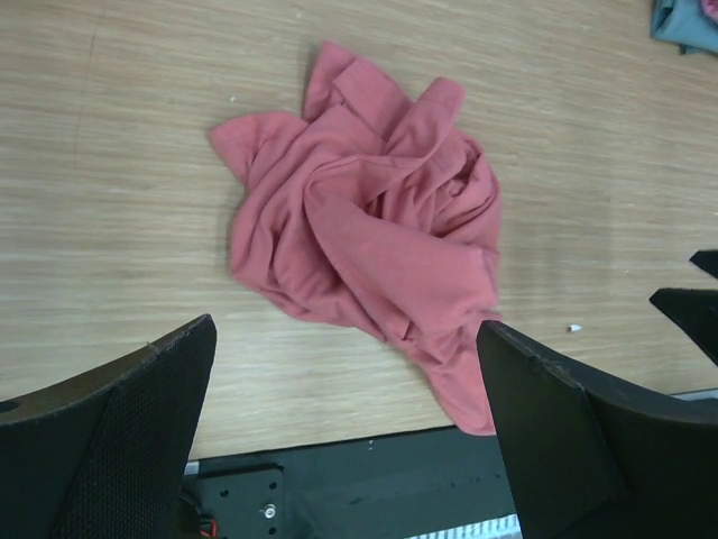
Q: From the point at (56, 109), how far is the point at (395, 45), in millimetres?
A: 287
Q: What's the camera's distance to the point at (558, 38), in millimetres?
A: 481
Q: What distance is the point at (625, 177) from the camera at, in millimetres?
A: 528
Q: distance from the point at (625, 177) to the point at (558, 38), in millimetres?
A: 182
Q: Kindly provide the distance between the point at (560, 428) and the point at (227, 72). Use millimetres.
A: 363
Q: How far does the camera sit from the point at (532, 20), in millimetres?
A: 468
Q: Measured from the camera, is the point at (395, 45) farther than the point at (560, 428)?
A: Yes
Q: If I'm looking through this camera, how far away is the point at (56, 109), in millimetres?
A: 316
